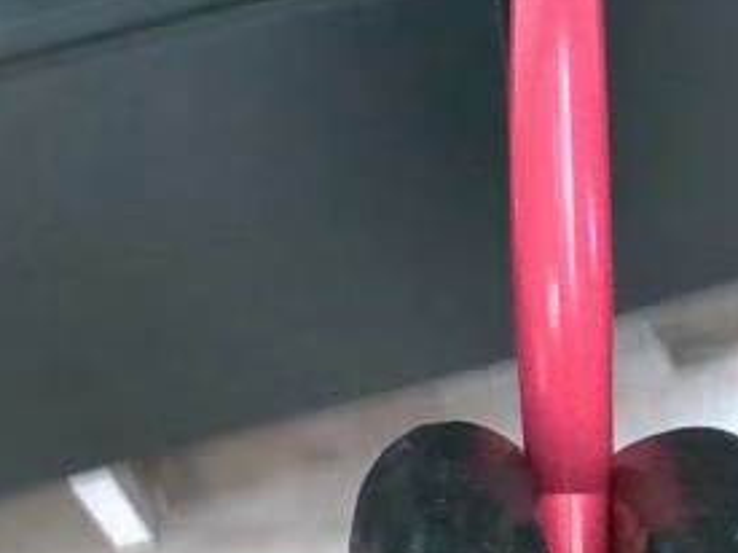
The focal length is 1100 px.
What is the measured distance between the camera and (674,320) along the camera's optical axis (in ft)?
3.502

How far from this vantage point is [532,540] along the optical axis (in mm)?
74

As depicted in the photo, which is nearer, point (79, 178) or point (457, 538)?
point (457, 538)

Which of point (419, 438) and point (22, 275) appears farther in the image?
point (22, 275)

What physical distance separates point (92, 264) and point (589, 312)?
0.610 metres

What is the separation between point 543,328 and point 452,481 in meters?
0.021

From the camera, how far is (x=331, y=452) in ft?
3.459

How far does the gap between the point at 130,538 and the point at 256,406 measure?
11.79 inches

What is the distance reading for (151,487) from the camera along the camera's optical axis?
1072 mm

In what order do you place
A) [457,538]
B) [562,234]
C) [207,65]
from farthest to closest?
[207,65] → [562,234] → [457,538]

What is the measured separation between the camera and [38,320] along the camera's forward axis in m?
0.702

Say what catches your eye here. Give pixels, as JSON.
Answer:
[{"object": "red hanger", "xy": [556, 283]}]

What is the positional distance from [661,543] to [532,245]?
33 millimetres

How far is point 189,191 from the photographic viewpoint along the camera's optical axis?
649mm

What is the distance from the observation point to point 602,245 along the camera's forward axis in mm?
96

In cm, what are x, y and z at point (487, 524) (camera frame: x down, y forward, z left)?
(1.7, 7.3, -0.8)

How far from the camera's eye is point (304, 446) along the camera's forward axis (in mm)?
1066

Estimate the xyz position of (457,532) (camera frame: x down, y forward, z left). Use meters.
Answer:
(0.017, 0.072, -0.006)
